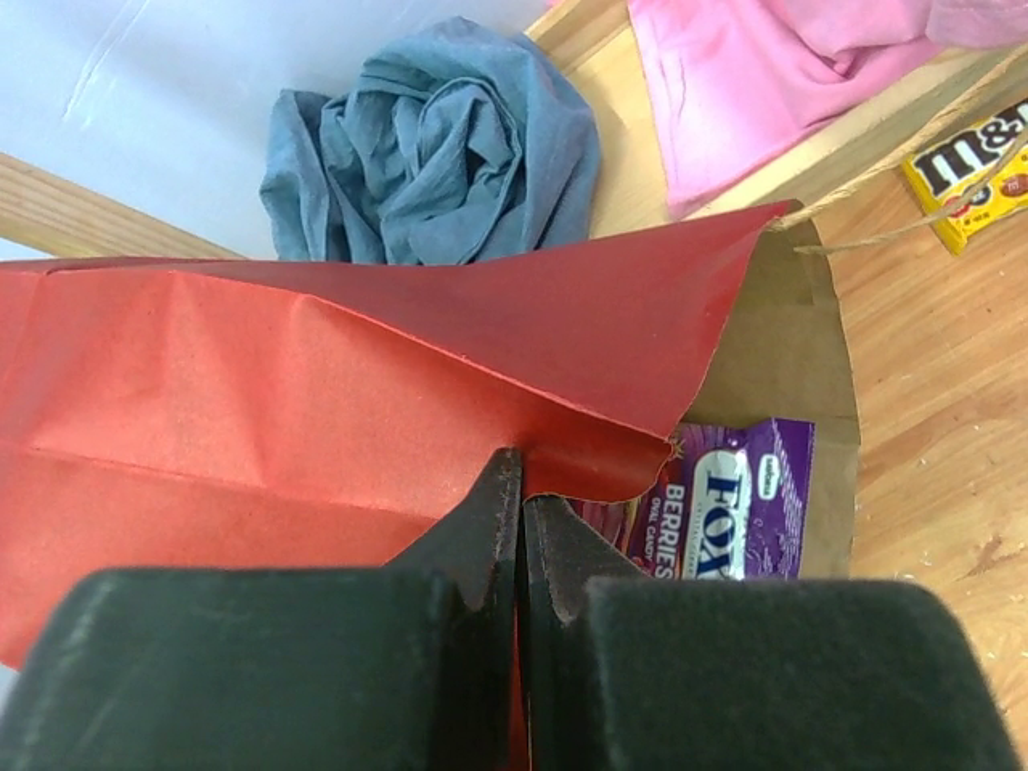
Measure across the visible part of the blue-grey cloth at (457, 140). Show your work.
Actual size ≈ 23.0 cm
Edge pixels: (265, 177), (592, 115)
Size in pixels = √((592 - 265)² + (177 - 115)²) = 333 px
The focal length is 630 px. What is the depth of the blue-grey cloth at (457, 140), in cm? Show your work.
Distance from the camera = focal length × actual size / size in pixels = 630 × 23.0 / 333 = 43.5 cm
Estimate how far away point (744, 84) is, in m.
0.41
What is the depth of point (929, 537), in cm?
31.5
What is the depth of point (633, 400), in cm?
14.2
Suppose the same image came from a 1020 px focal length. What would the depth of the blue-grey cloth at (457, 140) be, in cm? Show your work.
Distance from the camera = focal length × actual size / size in pixels = 1020 × 23.0 / 333 = 70.5 cm
